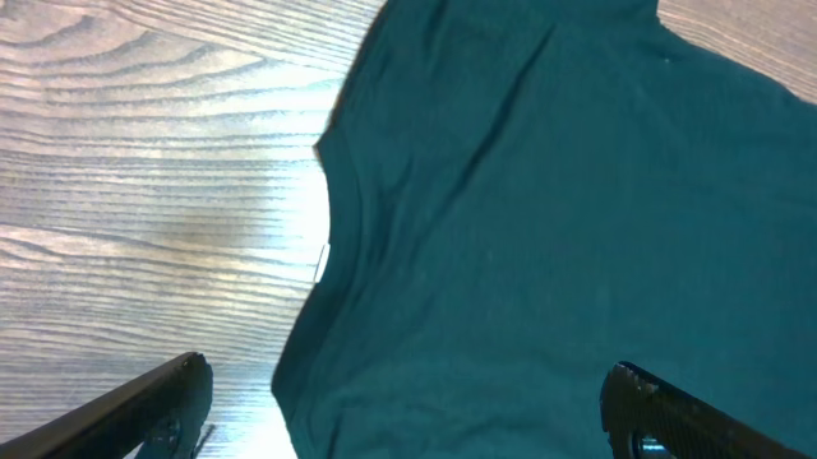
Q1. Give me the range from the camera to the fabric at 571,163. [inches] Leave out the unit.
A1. 12.9

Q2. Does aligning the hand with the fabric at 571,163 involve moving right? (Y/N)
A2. Y

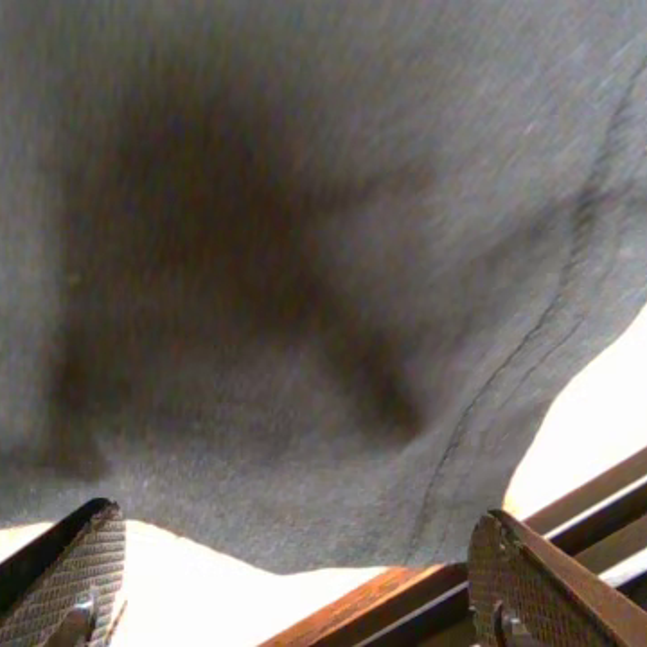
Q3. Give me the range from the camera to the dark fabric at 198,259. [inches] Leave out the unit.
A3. 3.4

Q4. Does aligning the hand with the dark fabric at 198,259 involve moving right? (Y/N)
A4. N

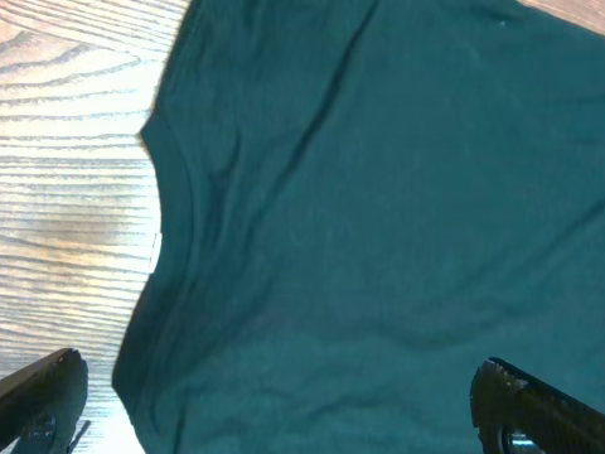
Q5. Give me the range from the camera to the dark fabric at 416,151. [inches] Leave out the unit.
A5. 12.6

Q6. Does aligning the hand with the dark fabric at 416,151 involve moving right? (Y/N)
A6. Y

